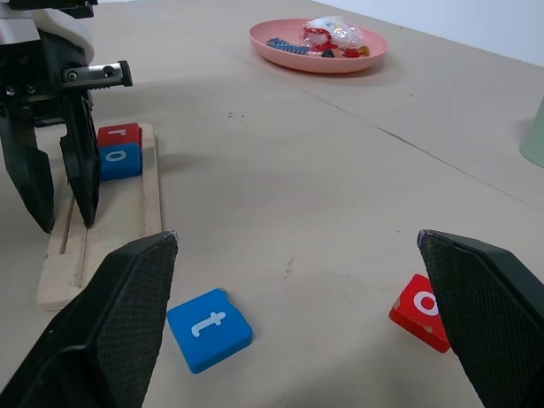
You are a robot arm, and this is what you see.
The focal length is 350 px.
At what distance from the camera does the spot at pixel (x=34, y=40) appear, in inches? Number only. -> 6.7
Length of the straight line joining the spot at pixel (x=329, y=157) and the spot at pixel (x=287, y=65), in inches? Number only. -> 7.9
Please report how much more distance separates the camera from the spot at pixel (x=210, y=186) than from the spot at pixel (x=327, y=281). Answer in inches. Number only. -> 2.2
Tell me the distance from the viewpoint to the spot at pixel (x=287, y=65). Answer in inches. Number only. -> 16.7
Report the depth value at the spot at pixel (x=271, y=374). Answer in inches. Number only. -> 5.6
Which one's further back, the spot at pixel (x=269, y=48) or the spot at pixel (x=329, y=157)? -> spot at pixel (x=269, y=48)
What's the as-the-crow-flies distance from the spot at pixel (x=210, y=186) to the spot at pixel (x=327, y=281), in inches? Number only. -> 4.1
